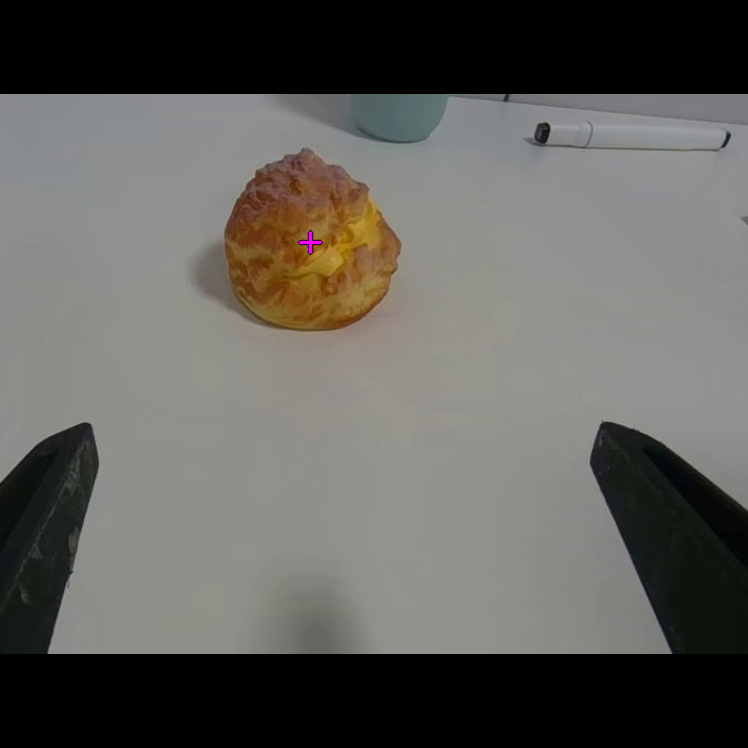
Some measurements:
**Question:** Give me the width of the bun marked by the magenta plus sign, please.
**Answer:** 76 millimetres

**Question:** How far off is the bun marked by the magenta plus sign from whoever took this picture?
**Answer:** 276 millimetres

